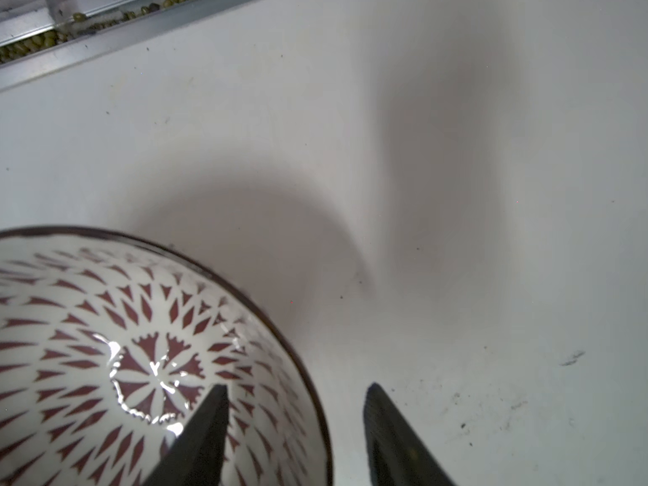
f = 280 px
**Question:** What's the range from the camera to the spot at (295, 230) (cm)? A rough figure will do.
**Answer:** Approx. 12 cm.

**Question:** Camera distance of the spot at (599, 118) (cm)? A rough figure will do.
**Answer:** Approx. 14 cm.

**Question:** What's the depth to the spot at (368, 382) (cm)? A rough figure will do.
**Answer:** Approx. 13 cm.

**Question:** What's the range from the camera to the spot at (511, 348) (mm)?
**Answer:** Approx. 147 mm.

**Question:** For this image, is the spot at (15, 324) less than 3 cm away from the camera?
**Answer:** No.

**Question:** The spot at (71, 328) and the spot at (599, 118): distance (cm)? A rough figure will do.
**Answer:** Approx. 24 cm.

